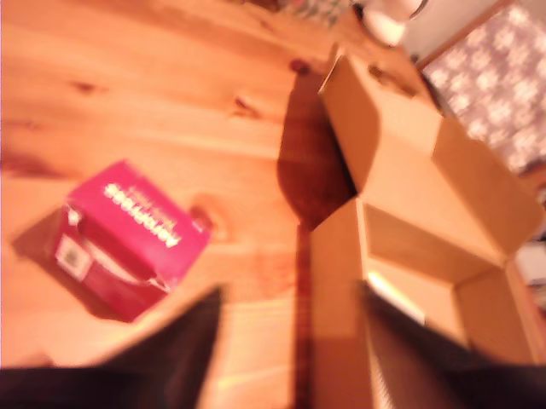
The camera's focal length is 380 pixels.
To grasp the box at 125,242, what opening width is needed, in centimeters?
about 6.6 centimeters
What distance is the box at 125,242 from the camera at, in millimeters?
about 183 millimeters
